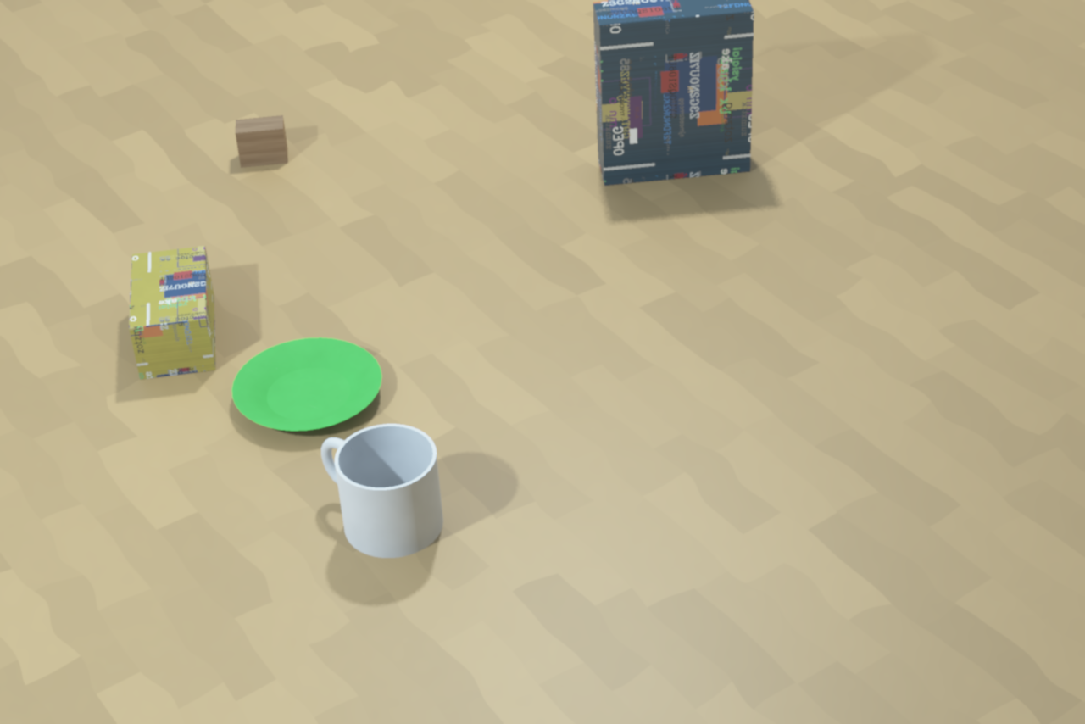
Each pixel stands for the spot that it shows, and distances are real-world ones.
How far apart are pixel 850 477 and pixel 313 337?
0.567 m

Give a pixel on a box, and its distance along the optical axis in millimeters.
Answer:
(673, 88), 2161 millimeters

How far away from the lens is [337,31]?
100.56 inches

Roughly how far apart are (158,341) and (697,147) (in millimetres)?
654

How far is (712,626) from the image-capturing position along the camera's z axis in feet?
5.475

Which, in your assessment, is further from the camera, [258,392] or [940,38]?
[940,38]

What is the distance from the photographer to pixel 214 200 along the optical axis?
2.242 metres

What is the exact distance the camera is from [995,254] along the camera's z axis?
2.086 meters

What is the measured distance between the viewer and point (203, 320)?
194.8cm

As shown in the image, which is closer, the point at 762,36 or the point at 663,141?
the point at 663,141

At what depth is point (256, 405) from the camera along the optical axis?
192.1cm

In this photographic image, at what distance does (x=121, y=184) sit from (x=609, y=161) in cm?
57.3

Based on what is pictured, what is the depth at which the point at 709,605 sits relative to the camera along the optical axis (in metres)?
1.689

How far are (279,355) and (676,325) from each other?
1.337 ft

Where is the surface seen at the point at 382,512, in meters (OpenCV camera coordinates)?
(-0.141, 0.133, 1.722)

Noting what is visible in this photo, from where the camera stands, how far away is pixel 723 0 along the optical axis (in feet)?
7.005

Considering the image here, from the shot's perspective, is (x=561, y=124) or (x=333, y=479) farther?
(x=561, y=124)

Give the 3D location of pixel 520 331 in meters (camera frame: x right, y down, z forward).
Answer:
(-0.022, -0.032, 2.017)
